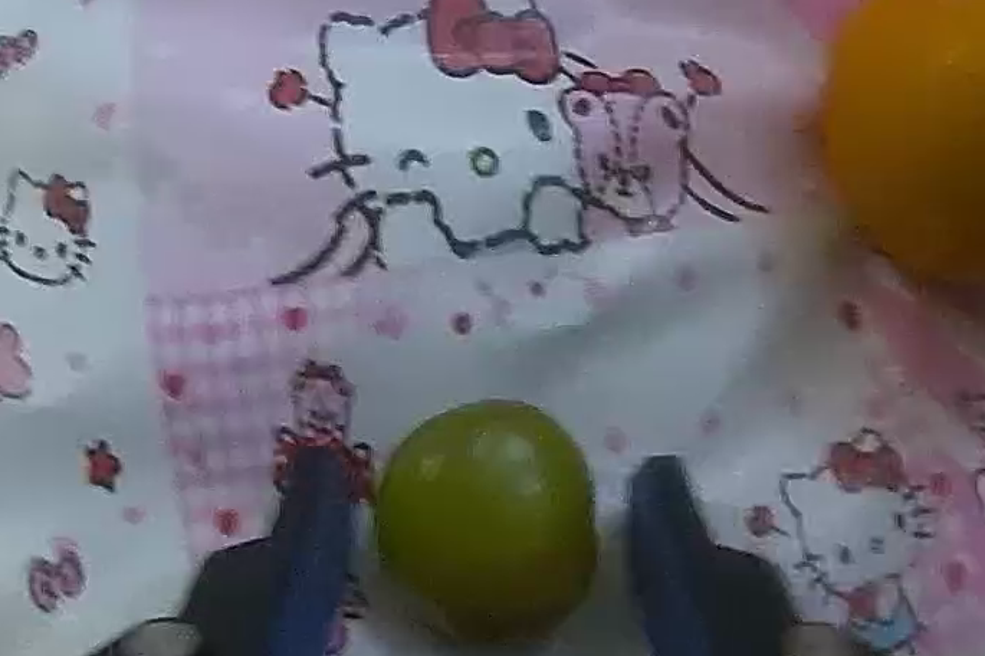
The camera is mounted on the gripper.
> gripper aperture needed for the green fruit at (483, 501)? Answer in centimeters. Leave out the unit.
3
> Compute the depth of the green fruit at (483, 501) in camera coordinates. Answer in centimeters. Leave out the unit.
11
